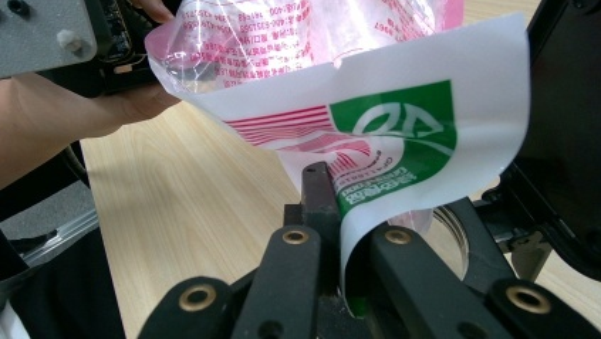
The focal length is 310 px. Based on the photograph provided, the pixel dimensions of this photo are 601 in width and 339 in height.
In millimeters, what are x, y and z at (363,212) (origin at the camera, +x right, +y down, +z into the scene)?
(16, 11, 78)

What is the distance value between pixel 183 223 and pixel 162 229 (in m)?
0.020

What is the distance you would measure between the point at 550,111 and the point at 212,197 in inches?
9.66

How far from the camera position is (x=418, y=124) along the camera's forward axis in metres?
0.072

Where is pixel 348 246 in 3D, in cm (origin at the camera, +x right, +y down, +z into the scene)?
(1.2, 1.9, 7.5)

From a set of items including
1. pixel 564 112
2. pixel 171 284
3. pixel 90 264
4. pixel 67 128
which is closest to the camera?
pixel 564 112

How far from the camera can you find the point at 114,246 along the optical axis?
26.5 centimetres

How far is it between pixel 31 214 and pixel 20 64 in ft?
5.295

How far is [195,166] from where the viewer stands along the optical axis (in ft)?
1.028

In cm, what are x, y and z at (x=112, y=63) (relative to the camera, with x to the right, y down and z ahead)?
(-8.3, -4.7, 13.5)

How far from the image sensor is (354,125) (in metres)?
0.078

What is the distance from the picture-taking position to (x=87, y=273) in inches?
13.44

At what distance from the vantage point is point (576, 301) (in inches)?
6.39

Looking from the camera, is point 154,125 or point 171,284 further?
point 154,125

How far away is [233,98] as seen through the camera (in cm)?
9.3

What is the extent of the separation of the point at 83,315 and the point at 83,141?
218 millimetres

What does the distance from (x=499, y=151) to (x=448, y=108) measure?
0.016m

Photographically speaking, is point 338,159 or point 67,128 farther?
point 67,128

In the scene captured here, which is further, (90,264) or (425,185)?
(90,264)

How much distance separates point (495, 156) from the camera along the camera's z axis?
70 millimetres

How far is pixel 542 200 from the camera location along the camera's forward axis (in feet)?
0.319

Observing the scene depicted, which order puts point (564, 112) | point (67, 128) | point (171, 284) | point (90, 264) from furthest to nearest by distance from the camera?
point (90, 264), point (171, 284), point (67, 128), point (564, 112)

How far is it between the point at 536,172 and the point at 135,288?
0.255 metres
